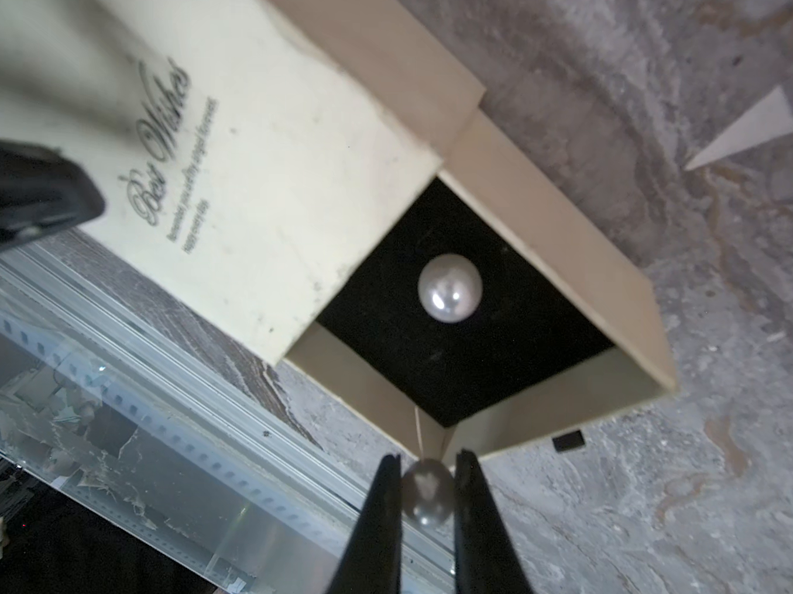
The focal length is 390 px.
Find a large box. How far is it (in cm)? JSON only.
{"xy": [198, 49], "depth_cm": 6.3}
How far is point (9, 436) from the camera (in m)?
0.423
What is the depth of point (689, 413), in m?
0.123
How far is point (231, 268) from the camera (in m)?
0.089
